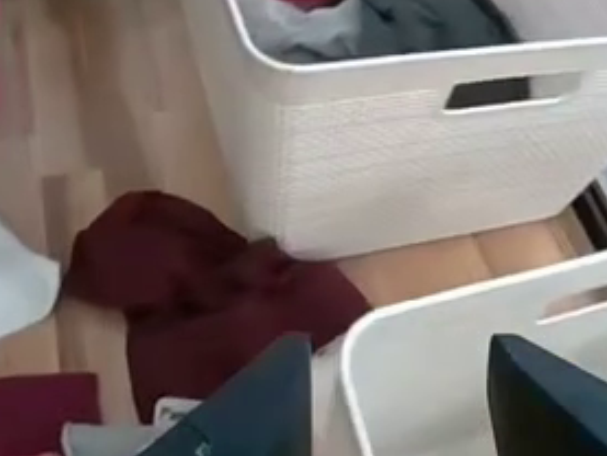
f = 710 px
depth from camera for point (73, 432)
Tell me briefly.
About 41.7 cm from the camera.

depth from camera for point (485, 358)
Tell me briefly.
About 32.8 cm from the camera.

depth from camera for point (143, 64)
Tell me briefly.
About 60.4 cm from the camera.

depth from camera for point (408, 400)
Tell me briefly.
About 33.9 cm from the camera.

depth from camera for point (527, 329)
Tell me briefly.
About 31.2 cm from the camera.

